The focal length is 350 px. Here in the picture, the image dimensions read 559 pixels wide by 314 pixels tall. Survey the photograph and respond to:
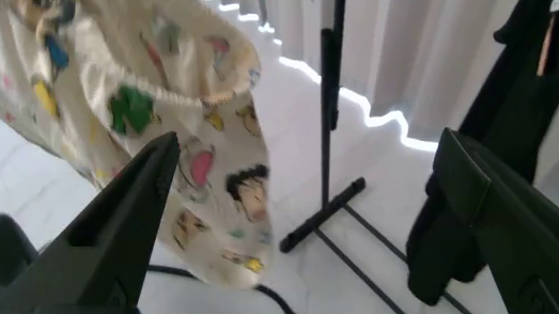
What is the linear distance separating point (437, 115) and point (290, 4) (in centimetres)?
75.6

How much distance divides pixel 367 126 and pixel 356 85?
188 mm

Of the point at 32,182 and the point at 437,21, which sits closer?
the point at 437,21

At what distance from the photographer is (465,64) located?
1.018 meters

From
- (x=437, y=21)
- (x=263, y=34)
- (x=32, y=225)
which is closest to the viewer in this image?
(x=437, y=21)

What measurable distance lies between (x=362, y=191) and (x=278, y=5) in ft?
2.929

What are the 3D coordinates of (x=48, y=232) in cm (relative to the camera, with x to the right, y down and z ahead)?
(-86.0, 28.1, 128.7)

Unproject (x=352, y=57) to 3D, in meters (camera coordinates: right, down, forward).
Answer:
(0.295, -0.403, 1.372)

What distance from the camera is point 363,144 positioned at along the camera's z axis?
135.3 centimetres

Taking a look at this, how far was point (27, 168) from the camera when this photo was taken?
1475 mm

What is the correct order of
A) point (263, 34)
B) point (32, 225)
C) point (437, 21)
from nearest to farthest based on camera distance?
point (437, 21)
point (32, 225)
point (263, 34)

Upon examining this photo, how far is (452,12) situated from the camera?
945 millimetres

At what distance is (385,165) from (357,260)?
38.0 cm

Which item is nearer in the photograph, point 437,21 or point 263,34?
point 437,21

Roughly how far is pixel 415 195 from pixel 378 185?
129 millimetres

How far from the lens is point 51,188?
1.392m

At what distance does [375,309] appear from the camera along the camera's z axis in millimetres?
1025

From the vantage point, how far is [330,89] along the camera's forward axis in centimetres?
78.4

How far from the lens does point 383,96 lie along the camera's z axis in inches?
52.85

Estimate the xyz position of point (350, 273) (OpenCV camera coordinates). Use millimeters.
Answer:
(225, 369, 1092)

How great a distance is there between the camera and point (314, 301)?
1.061 m

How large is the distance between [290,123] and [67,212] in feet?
3.074
